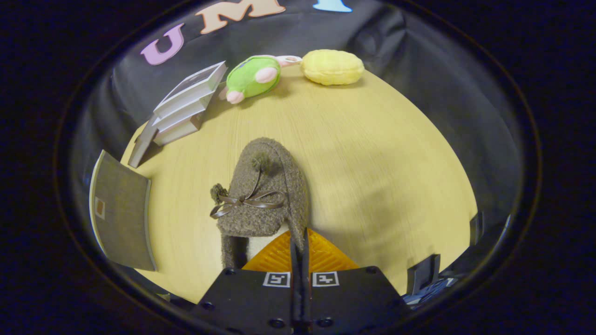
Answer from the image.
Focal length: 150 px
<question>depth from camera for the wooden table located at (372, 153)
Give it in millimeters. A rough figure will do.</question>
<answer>approximately 232 mm</answer>
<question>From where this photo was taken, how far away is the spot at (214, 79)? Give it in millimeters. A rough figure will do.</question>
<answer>approximately 259 mm</answer>
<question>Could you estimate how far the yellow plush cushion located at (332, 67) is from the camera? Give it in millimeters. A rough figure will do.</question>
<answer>approximately 271 mm</answer>
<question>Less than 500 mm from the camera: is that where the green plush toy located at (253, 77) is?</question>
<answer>yes</answer>
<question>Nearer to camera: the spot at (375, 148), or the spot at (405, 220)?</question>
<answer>the spot at (405, 220)</answer>
